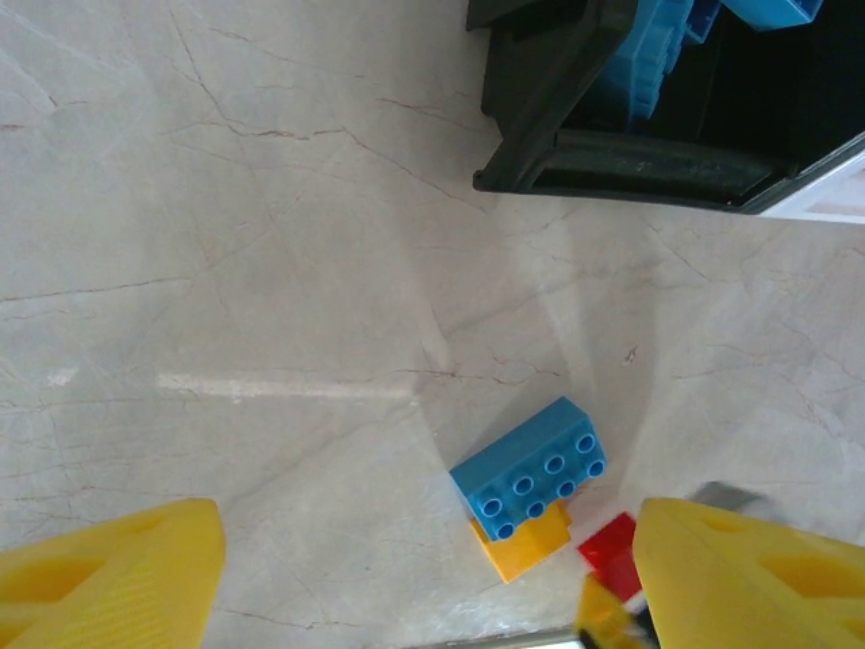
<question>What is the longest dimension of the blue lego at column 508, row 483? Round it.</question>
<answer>Maybe 6 centimeters.</answer>
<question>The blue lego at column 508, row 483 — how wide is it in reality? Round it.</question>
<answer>I'd say 4 centimeters.</answer>
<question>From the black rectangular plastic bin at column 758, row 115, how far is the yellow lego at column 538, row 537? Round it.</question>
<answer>roughly 19 centimeters</answer>
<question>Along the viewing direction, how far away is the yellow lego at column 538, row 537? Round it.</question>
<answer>The camera is 24 centimeters from the yellow lego at column 538, row 537.</answer>
